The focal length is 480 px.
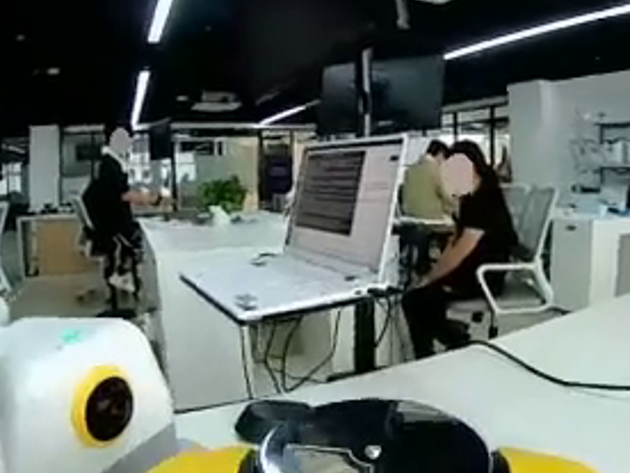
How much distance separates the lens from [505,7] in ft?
12.920

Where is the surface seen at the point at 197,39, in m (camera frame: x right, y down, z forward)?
(-1.331, -2.133, 4.874)

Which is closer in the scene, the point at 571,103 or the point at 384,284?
the point at 384,284

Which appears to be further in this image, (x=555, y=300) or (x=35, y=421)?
(x=555, y=300)

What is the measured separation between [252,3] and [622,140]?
5.104 meters

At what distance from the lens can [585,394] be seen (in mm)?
555

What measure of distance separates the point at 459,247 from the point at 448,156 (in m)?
0.446

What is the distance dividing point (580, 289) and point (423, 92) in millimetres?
2033

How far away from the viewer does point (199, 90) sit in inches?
249.79

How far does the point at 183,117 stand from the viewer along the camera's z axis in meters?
6.637

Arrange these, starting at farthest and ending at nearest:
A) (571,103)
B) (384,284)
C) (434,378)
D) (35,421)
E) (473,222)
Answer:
(571,103) → (473,222) → (384,284) → (434,378) → (35,421)

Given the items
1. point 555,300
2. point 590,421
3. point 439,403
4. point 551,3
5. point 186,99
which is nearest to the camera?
point 590,421

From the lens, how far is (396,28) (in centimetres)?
58.4

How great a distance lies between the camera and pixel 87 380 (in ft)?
0.422

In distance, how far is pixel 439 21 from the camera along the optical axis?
4.427m

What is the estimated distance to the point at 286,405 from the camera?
0.558 metres

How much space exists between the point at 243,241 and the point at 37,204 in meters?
4.840

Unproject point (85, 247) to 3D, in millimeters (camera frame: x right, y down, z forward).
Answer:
(-2030, 99, 3908)

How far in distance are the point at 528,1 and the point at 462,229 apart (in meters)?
2.907

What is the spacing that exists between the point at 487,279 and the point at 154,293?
1.593m

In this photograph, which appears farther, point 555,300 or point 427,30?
point 427,30

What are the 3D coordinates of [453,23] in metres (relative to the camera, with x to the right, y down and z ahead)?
(1.364, -2.184, 4.437)

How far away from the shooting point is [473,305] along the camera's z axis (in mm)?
2137
